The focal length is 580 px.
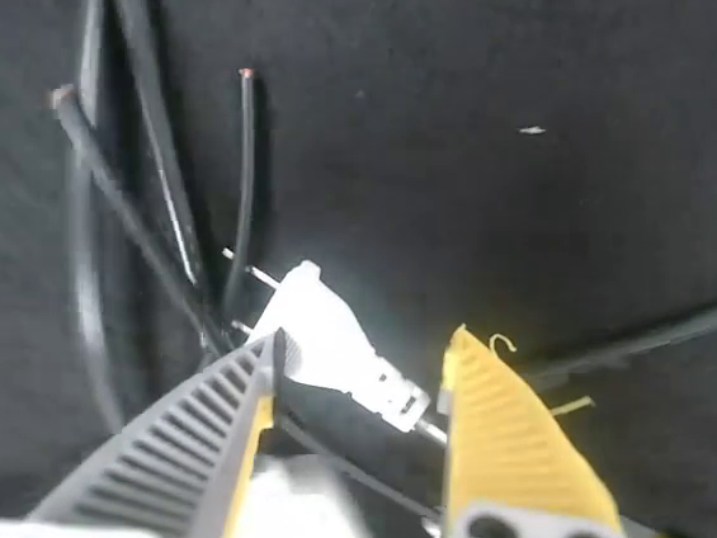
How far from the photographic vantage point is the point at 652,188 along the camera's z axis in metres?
0.141

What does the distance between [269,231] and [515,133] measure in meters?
0.063

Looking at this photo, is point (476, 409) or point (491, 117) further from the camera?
point (491, 117)

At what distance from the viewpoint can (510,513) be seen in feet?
0.256

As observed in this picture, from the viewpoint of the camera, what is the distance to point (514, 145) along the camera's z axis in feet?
0.443

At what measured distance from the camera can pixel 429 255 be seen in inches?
5.82

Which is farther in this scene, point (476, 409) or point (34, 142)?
point (34, 142)

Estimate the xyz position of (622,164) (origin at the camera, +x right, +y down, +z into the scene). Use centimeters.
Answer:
(6.1, -2.4, 13.8)

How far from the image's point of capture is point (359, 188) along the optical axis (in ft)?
0.456

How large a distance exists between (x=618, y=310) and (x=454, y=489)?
91 mm

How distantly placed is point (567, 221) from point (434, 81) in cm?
4.8

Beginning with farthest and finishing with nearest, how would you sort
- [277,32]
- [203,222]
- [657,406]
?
[657,406] > [203,222] > [277,32]

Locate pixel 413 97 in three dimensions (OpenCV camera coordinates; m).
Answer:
(0.012, -0.038, 0.129)

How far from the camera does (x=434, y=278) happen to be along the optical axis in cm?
15.1

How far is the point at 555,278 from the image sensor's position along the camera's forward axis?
152mm

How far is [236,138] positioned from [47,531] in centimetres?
9.0

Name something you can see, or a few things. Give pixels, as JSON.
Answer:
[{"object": "white two-prong plug", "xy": [325, 344]}]

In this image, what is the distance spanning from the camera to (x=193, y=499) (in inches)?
3.27
